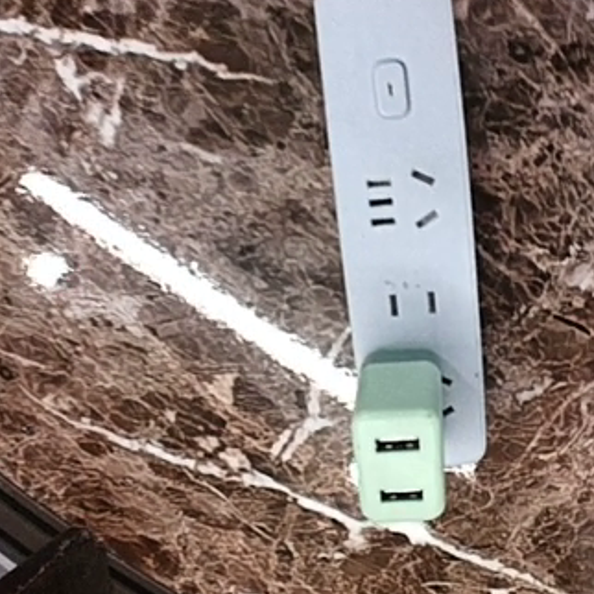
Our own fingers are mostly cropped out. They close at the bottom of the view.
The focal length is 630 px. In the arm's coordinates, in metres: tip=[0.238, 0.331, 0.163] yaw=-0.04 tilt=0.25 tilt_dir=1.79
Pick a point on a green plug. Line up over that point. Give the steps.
Green plug: at (397, 428)
Spot straight below the gripper: (400, 332)
Offset right in the picture ≈ 0.001 m
Offset up in the picture ≈ -0.013 m
Picture right, in the arm's axes = (cos(yaw), sin(yaw)) = (cos(-0.04), sin(-0.04)) = (0.999, -0.040)
Picture up, in the arm's axes = (-sin(yaw), cos(yaw)) = (0.040, 0.999)
Move = offset right × picture right + offset up × picture up = 0.001 × (0.999, -0.040) + (-0.013) × (0.040, 0.999) = (0.000, -0.013) m
Goal = tip + move = (0.238, 0.331) + (0.000, -0.013) = (0.238, 0.318) m
Distance to move = √(0.000² + (-0.013)²) = 0.013 m
Lined up already (within 0.02 m)? 0.013 < 0.02, so yes
